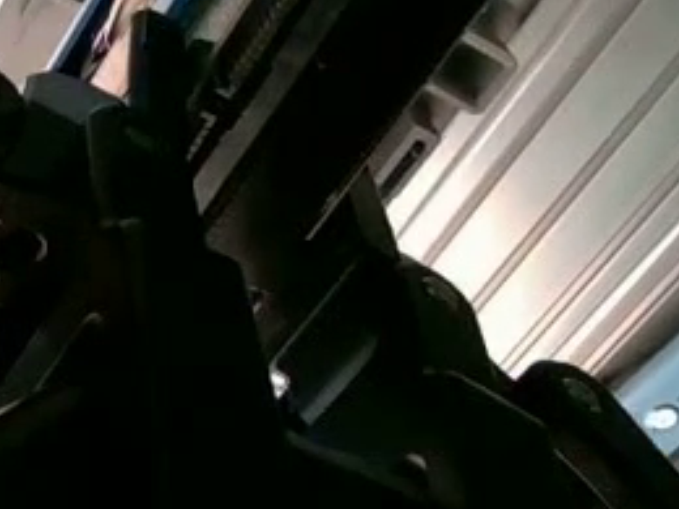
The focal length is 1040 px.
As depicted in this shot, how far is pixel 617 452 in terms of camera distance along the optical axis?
0.124 m

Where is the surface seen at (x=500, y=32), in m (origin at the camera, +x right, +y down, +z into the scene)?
(0.072, -0.102, 0.489)

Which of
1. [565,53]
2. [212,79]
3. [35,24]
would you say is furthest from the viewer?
[565,53]

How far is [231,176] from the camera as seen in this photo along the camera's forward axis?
0.431 ft

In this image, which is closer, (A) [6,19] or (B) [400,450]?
(B) [400,450]

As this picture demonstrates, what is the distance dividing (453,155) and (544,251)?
0.078 metres

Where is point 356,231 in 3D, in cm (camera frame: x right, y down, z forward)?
(0.2, -0.3, 13.7)

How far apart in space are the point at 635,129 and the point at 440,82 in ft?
0.410

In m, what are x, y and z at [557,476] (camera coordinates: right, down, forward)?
(0.020, 0.020, 0.102)

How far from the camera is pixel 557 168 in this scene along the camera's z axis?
535mm

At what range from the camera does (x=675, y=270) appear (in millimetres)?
579

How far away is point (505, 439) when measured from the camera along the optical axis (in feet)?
0.337

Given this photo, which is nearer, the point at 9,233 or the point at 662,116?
the point at 9,233

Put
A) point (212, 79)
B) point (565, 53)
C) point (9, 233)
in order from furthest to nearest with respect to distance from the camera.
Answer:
point (565, 53)
point (212, 79)
point (9, 233)

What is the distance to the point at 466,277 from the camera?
1.851 ft

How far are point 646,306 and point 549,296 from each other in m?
0.053

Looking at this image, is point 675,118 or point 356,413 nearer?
point 356,413

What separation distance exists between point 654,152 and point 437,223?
109 mm

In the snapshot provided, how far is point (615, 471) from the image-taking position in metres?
0.121

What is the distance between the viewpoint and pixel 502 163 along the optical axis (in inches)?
20.86

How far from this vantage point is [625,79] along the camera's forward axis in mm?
514

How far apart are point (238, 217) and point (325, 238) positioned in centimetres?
1.3
